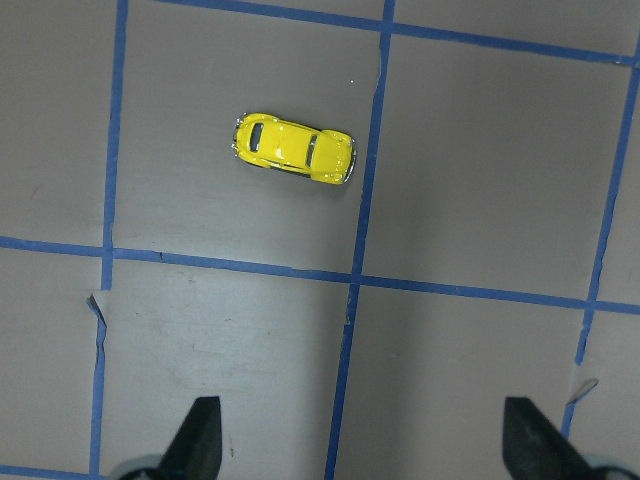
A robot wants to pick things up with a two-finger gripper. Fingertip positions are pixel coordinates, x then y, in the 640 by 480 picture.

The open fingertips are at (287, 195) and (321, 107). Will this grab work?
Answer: Yes

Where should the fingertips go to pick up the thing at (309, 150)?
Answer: [[286, 184], [302, 115]]

